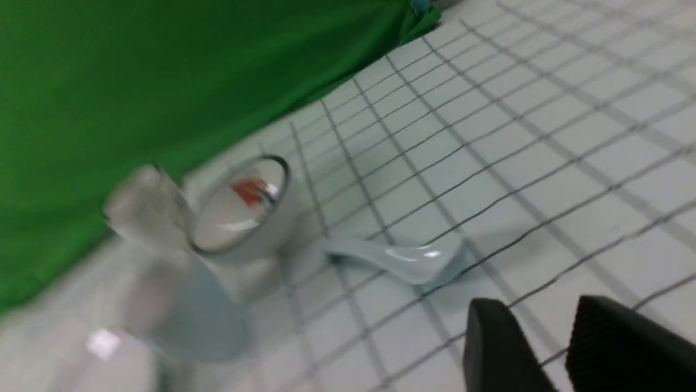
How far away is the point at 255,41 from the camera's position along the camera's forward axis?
1.983 feet

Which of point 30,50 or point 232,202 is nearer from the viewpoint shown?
point 232,202

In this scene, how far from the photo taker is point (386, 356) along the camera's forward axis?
1.029 ft

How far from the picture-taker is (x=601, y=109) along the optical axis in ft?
1.228

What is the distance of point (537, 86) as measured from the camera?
43.5cm

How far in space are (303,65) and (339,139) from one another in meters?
0.149

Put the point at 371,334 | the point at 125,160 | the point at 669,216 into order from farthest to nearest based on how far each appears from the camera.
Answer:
the point at 125,160 > the point at 371,334 > the point at 669,216

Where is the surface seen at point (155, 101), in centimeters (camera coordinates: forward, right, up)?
(62.2, -25.4, 13.0)

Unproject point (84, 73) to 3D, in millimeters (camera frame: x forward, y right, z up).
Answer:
(593, -328, 157)

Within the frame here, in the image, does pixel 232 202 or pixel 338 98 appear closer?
pixel 232 202

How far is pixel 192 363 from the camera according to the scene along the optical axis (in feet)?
1.373

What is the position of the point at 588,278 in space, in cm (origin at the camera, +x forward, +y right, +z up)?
(27.6, 12.8, -4.1)

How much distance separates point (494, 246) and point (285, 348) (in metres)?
0.170

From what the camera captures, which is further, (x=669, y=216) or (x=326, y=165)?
(x=326, y=165)

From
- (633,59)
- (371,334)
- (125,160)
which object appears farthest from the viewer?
(125,160)

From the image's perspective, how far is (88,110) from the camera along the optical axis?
24.21 inches

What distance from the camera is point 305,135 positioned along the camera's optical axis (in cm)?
57.9

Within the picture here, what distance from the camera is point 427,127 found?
46.9cm

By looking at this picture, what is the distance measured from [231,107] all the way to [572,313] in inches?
19.72

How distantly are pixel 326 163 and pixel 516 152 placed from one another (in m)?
0.202

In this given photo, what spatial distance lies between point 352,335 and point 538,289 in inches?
5.02

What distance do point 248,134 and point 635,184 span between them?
47.8cm

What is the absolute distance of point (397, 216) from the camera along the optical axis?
39.8 cm
